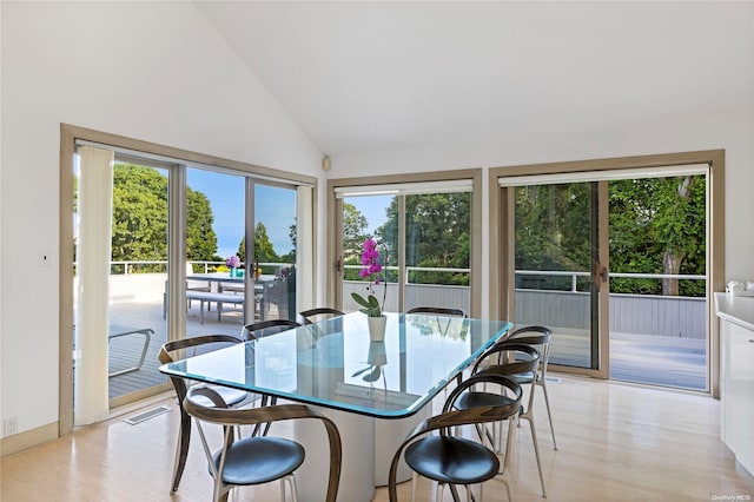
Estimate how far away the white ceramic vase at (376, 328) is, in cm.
268.0
